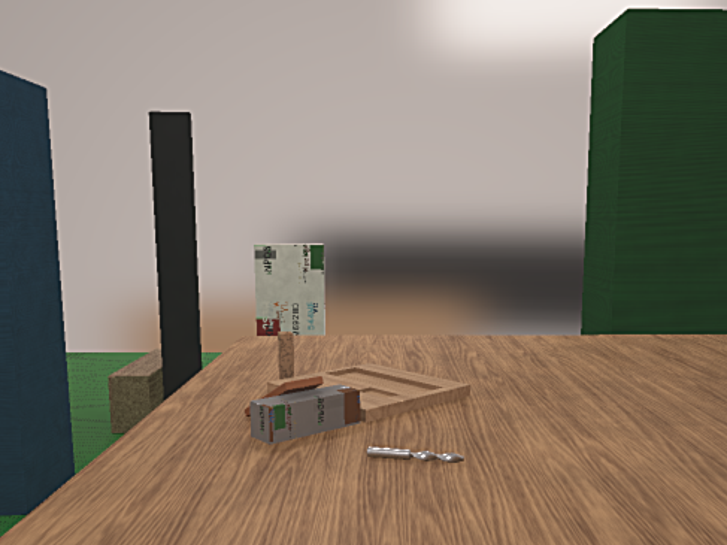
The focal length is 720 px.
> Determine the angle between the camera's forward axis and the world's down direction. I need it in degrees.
roughly 86 deg
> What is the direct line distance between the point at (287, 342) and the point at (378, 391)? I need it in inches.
roughly 5.4in
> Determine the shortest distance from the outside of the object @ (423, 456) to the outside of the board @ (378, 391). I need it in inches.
roughly 3.8in
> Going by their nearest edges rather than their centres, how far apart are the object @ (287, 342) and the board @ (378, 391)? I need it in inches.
roughly 0.6in
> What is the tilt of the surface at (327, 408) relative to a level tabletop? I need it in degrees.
roughly 90 deg
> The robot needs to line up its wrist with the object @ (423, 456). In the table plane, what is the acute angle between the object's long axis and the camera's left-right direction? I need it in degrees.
roughly 16 deg
